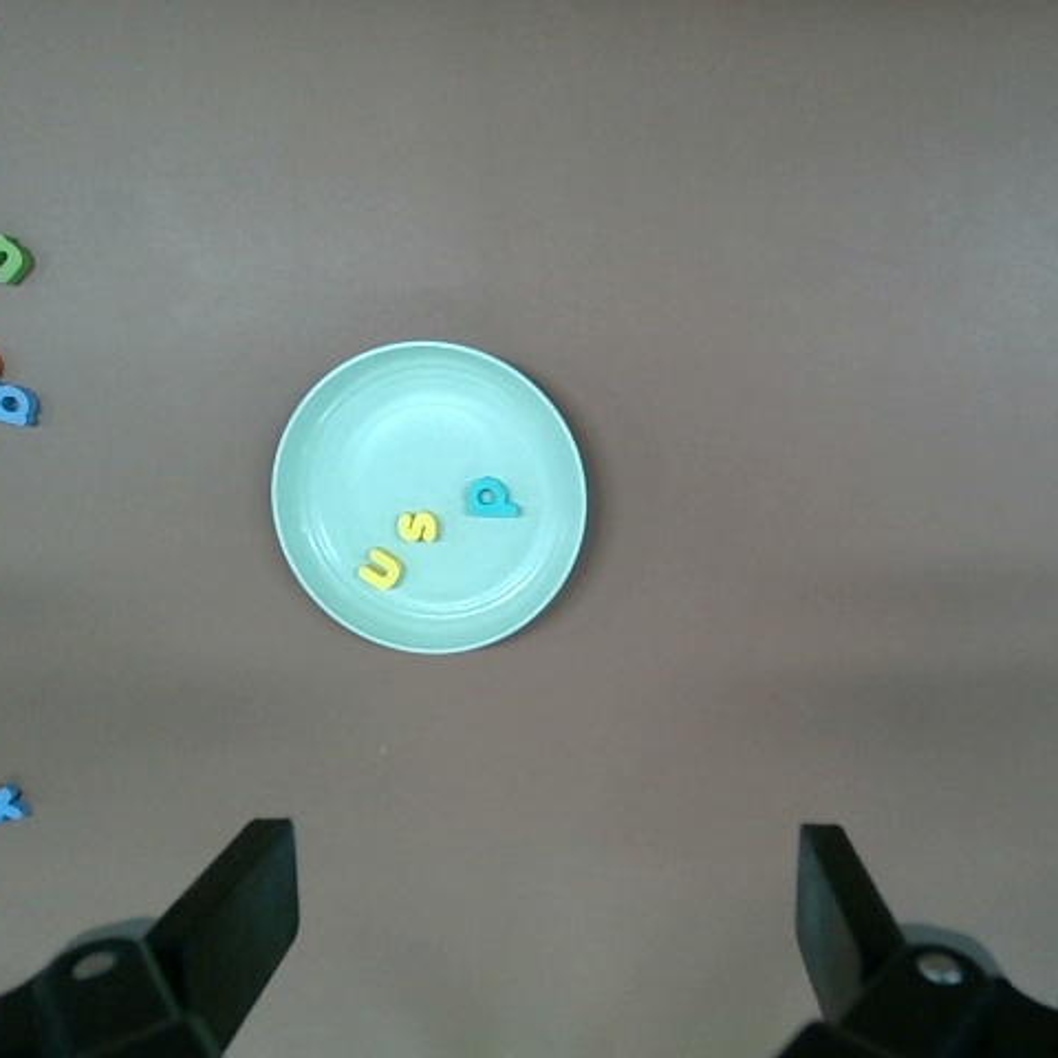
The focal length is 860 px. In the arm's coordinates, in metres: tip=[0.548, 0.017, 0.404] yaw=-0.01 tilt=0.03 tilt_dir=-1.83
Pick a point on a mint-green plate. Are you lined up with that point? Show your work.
Mint-green plate: pixel (417, 419)
Spot straight below the gripper: (594, 532)
Gap right in the image ≈ -0.113 m
Gap up in the image ≈ 0.076 m
Image right, in the arm's axes = (cos(yaw), sin(yaw)) = (cos(-0.01), sin(-0.01)) = (1.000, -0.010)
Image up, in the arm's axes = (-sin(yaw), cos(yaw)) = (0.010, 1.000)
Move = gap right × image right + gap up × image up = -0.113 × (1.000, -0.010) + 0.076 × (0.010, 1.000) = (-0.112, 0.077) m
Goal = tip + move = (0.548, 0.017) + (-0.112, 0.077) = (0.436, 0.094) m
Length of the move = √((-0.112)² + 0.077²) = 0.136 m
Lined up (within 0.02 m)? 0.136 ≥ 0.02, so no
